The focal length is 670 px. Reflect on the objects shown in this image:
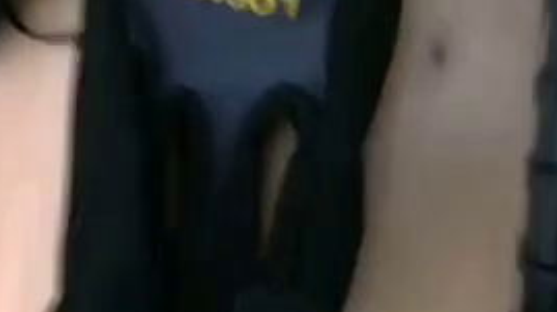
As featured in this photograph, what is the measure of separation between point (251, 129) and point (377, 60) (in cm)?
2.9

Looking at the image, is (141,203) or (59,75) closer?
(141,203)

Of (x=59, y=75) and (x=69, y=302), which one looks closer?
(x=69, y=302)

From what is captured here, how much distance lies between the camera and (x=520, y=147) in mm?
142

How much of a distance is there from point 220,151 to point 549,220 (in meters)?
0.067

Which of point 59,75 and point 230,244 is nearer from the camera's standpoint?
point 230,244

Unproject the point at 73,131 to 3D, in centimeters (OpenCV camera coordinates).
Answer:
(-4.4, -0.5, 14.2)

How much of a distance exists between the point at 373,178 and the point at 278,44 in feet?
0.118

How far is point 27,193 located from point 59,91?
28 millimetres

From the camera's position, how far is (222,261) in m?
0.146

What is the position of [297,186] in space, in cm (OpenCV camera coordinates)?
(0.4, 0.7, 13.8)

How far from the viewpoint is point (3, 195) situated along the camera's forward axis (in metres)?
0.175

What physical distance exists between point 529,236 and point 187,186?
2.81 inches

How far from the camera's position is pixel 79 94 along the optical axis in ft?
0.467

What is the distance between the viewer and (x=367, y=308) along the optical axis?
0.487ft

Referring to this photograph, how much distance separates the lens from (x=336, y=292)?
0.140 metres

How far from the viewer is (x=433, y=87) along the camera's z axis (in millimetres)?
147

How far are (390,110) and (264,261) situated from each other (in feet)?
0.140

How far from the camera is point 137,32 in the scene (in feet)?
0.479

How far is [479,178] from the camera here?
144mm

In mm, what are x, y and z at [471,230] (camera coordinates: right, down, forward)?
(40, 16, 144)
